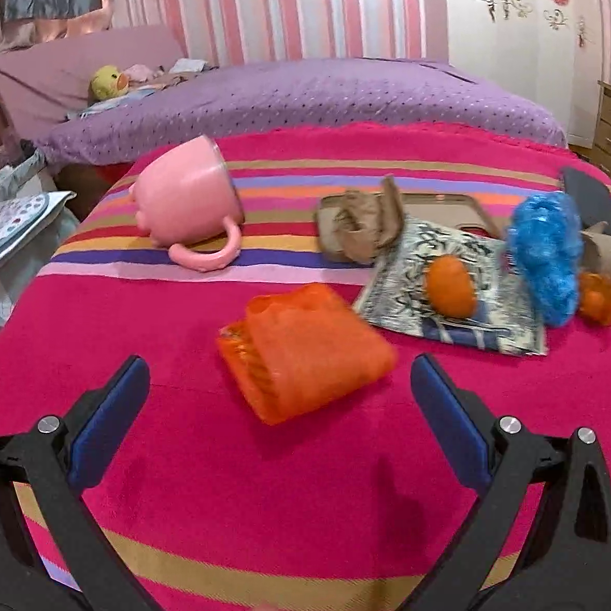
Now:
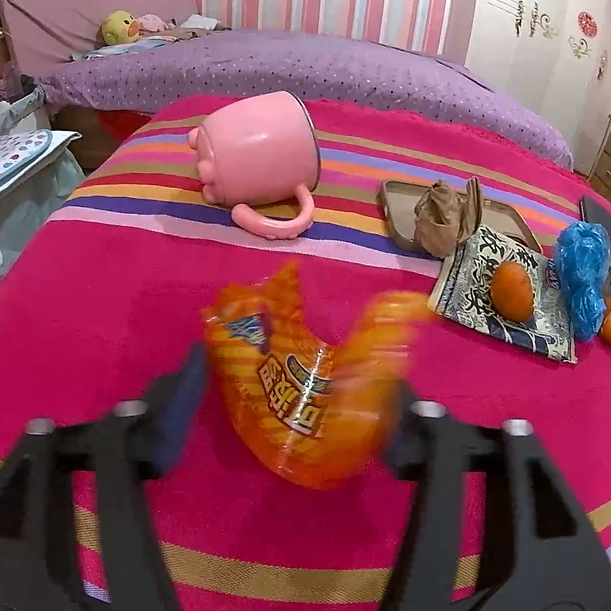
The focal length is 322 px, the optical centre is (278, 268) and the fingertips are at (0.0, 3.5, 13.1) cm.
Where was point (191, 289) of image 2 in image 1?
[134, 323]
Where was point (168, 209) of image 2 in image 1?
[124, 256]
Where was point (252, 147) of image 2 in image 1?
[172, 194]
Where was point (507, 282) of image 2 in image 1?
[439, 277]
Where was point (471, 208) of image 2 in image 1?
[389, 207]
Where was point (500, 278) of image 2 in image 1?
[434, 274]
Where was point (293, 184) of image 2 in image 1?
[217, 219]
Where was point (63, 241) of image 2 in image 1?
[44, 293]
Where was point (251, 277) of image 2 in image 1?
[182, 307]
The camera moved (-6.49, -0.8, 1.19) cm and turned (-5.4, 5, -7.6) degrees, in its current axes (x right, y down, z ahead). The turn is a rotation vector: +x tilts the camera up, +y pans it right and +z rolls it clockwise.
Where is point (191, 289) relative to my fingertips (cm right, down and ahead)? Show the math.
Match in image 1: (134, 323)
Lens distortion: too large to triangulate
Depth ≈ 16.9 cm
Right of the camera = (x - centre x) * depth / focal length = (191 - 278) * 16.9 / 322 = -4.6 cm
Down from the camera = (y - centre y) * depth / focal length = (289 - 268) * 16.9 / 322 = 1.1 cm
From the fingertips = (right, down, depth) - fingertips = (-4.6, 1.1, 16.9) - (0.0, 3.5, 13.1) = (-4.6, -2.4, 3.8) cm
If I closed now, would that point be between the fingertips? no
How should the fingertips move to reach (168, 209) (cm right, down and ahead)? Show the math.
Match in image 1: (124, 256)
Lens distortion: too large to triangulate
Depth ≈ 21.6 cm
Right of the camera ≈ -7.8 cm
Down from the camera ≈ -4.2 cm
From the fingertips = (right, down, depth) - fingertips = (-7.8, -4.2, 21.6) - (0.0, 3.5, 13.1) = (-7.8, -7.7, 8.5) cm
If I closed now, would that point be between the fingertips? no
